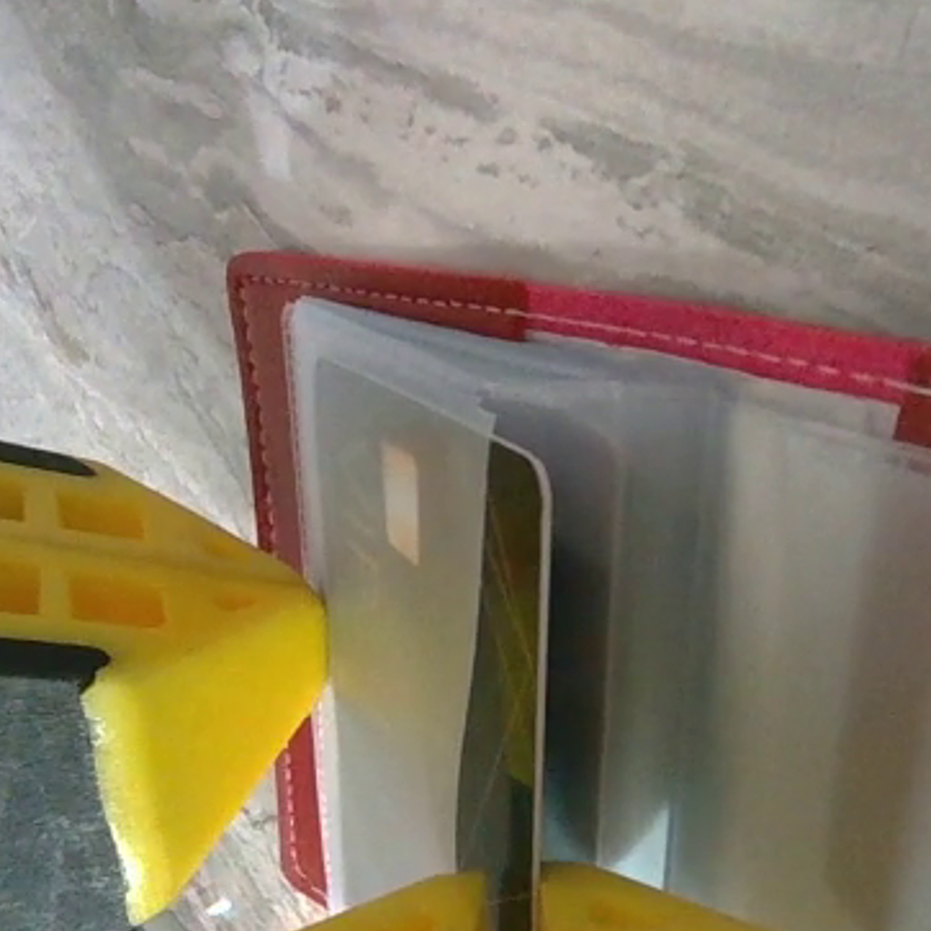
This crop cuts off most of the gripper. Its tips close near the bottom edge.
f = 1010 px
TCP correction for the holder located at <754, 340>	Right: 19 mm, up: 52 mm.
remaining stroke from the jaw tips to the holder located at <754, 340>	9 mm.
